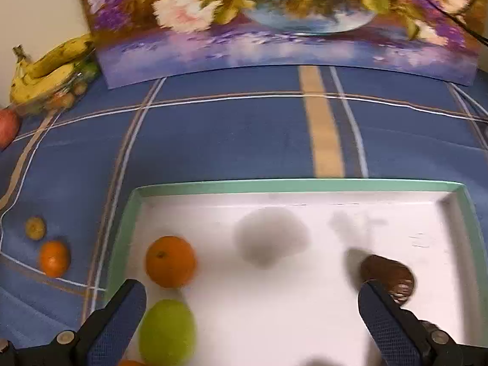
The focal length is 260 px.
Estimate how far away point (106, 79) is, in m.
0.33
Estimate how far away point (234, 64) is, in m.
0.32
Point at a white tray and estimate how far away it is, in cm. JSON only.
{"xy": [281, 329], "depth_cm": 17.1}
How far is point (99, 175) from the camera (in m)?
0.26
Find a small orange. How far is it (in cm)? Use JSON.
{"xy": [169, 258], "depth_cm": 17.3}
